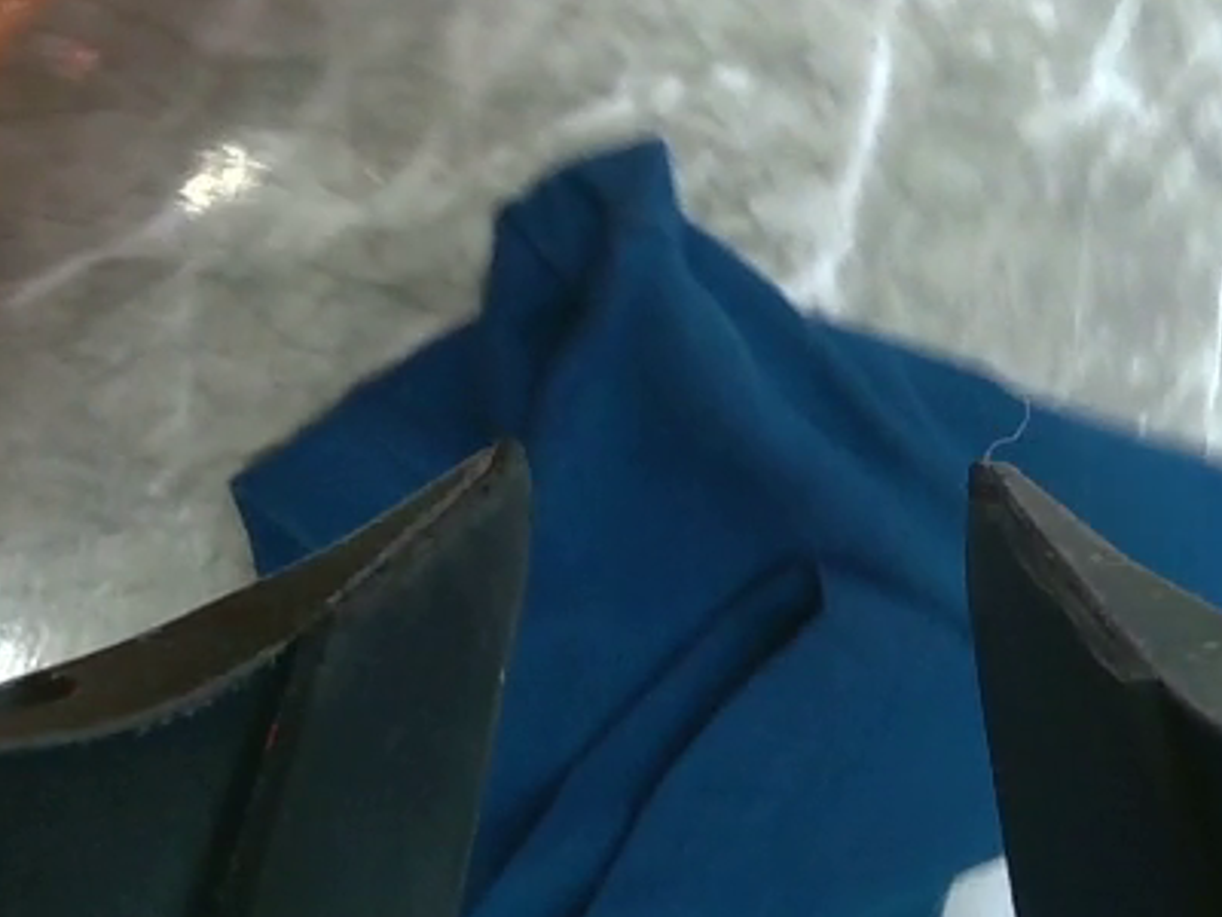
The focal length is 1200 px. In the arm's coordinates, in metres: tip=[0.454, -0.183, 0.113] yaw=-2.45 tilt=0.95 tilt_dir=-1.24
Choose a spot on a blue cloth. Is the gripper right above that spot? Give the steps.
Blue cloth: at (740, 805)
Where the gripper would land: (559, 423)
Gap right in the image ≈ 0.039 m
Gap up in the image ≈ -0.080 m
Image right, in the arm's axes = (cos(yaw), sin(yaw)) = (cos(-2.45), sin(-2.45)) = (-0.770, -0.638)
Image up, in the arm's axes = (-sin(yaw), cos(yaw)) = (0.638, -0.770)
Move = gap right × image right + gap up × image up = 0.039 × (-0.770, -0.638) + (-0.080) × (0.638, -0.770) = (-0.081, 0.037) m
New position = tip + move = (0.454, -0.183) + (-0.081, 0.037) = (0.373, -0.146) m
Length of the move = √((-0.081)² + 0.037²) = 0.089 m
Lined up (within 0.02 m)? 0.089 ≥ 0.02, so no
